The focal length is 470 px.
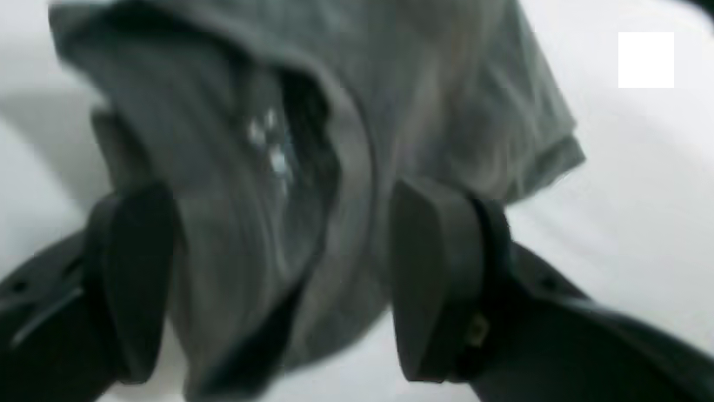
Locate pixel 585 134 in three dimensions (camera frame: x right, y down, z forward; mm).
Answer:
(139, -40, 318)

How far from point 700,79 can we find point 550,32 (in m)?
0.120

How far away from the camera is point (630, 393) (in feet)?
0.204

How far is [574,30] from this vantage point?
33.8 cm

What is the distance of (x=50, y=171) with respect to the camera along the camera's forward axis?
0.199 m

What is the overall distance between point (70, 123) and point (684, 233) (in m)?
0.364

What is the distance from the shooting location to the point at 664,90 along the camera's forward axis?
35.1 centimetres

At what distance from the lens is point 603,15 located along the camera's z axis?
1.155ft

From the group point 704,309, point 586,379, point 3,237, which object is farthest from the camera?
point 704,309

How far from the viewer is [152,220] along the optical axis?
96 millimetres

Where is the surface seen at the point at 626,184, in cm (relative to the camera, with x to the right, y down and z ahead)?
(16.6, -0.9, 32.2)

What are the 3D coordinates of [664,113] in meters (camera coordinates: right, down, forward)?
(0.200, -0.056, 0.346)

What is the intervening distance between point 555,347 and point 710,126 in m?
0.357

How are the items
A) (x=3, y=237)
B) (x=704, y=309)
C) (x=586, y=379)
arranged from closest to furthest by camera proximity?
(x=586, y=379) < (x=3, y=237) < (x=704, y=309)

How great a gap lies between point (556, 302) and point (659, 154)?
31.2 centimetres

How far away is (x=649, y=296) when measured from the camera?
1.002 feet

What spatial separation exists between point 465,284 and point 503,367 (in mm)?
17

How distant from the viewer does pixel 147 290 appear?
0.092 meters

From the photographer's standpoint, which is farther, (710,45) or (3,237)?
(710,45)

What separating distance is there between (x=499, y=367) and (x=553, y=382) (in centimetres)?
1.2

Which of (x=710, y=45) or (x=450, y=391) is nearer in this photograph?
(x=450, y=391)

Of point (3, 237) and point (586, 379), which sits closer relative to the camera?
point (586, 379)

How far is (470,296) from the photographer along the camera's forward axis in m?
0.080
